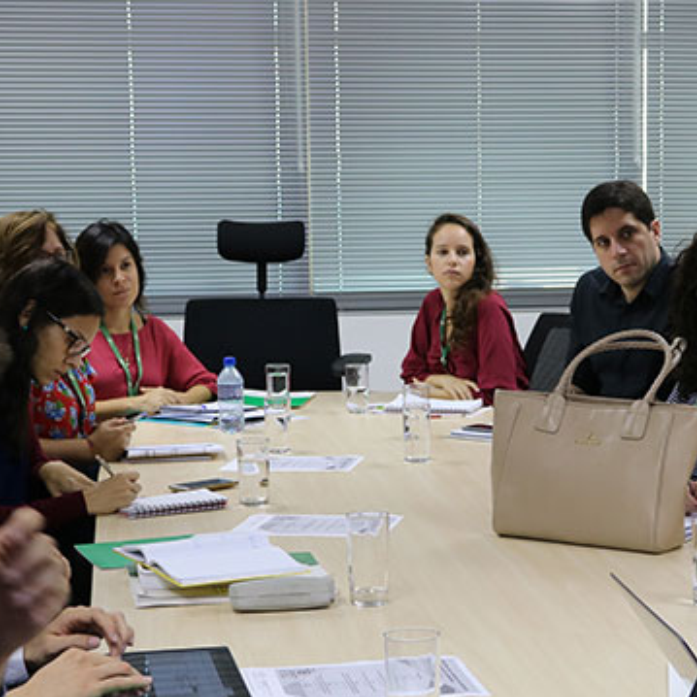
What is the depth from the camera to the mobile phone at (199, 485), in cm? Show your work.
Edge pixels: (168, 486), (237, 484)
Physical span parallel to the image plane: about 16.1 cm
Span in pixels = sqrt((237 - 168)^2 + (486 - 484)^2) = 69 px
Focal length: about 1410 px
Distance = focal length * physical span / span in pixels = 1410 * 16.1 / 69 = 329.0 cm
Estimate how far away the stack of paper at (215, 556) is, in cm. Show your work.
Edge pixels: (123, 549), (308, 568)
Physical span parallel to the image plane: about 32.6 cm
Span in pixels = sqrt((308 - 123)^2 + (568 - 549)^2) = 186 px
Distance = focal length * physical span / span in pixels = 1410 * 32.6 / 186 = 247.1 cm
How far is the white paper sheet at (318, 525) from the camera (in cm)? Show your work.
Edge pixels: (238, 525), (398, 525)
Physical span parallel to the image plane: about 32.6 cm
Span in pixels = 398 - 238 = 160 px
Distance = focal length * physical span / span in pixels = 1410 * 32.6 / 160 = 287.3 cm
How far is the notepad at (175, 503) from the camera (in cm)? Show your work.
Edge pixels: (122, 509), (227, 498)
Physical span parallel to the image plane: about 22.9 cm
Span in pixels = sqrt((227 - 122)^2 + (509 - 498)^2) = 106 px
Distance = focal length * physical span / span in pixels = 1410 * 22.9 / 106 = 304.6 cm
